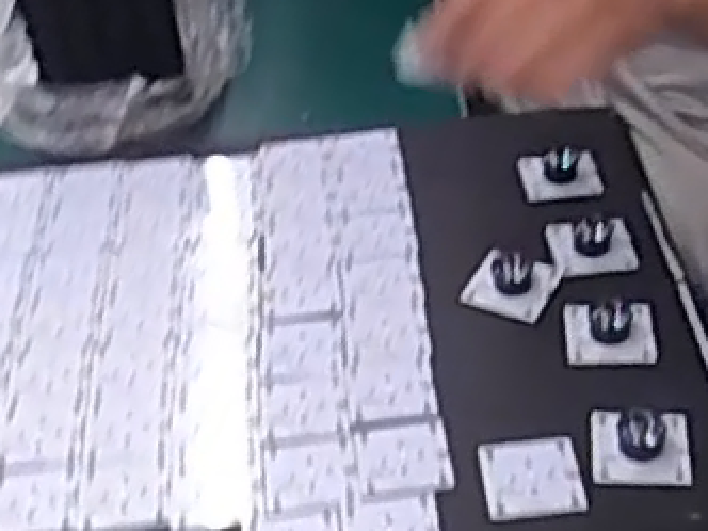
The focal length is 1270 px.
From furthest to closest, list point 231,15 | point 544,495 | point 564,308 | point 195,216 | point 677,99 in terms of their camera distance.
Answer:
1. point 677,99
2. point 231,15
3. point 195,216
4. point 564,308
5. point 544,495

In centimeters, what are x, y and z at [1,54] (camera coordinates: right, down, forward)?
(-26.5, -15.8, 95.7)

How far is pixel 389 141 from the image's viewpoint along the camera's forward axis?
2.643 ft

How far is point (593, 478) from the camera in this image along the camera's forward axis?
591mm

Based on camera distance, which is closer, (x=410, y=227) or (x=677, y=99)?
(x=410, y=227)

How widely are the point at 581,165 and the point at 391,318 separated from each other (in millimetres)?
174

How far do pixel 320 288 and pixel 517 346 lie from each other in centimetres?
11.4

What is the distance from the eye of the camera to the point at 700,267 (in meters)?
1.066

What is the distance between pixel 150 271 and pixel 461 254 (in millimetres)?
177

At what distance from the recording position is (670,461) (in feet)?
1.932

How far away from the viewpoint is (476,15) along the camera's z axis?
621 millimetres

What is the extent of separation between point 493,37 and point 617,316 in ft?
0.514

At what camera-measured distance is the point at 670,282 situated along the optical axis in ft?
2.291

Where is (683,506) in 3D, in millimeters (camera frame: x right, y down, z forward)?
(149, 109, 572)

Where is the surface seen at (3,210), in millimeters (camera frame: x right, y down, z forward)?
(-219, -35, 796)

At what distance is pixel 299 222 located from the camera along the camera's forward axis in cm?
75.6

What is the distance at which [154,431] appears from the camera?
0.640m

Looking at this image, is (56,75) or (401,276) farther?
(56,75)

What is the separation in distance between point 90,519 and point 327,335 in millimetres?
158

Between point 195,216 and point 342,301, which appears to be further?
point 195,216

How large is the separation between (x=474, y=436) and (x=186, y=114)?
373 mm

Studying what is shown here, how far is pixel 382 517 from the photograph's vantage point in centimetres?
57.9

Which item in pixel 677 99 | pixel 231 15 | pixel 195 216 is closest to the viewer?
pixel 195 216
